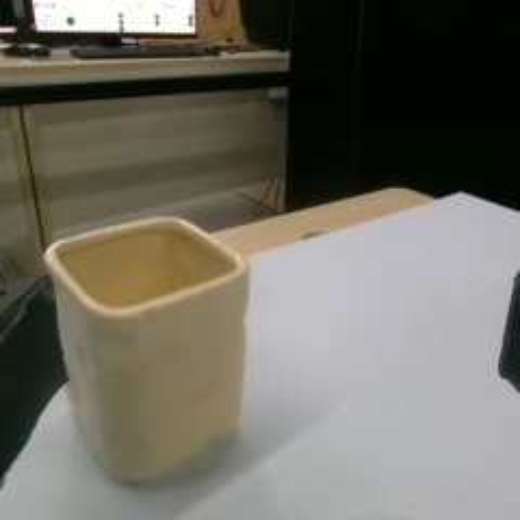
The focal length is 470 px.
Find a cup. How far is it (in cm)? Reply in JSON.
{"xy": [152, 280], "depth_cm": 27.7}
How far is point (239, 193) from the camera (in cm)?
205.6
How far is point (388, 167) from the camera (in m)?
1.41
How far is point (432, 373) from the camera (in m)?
0.32
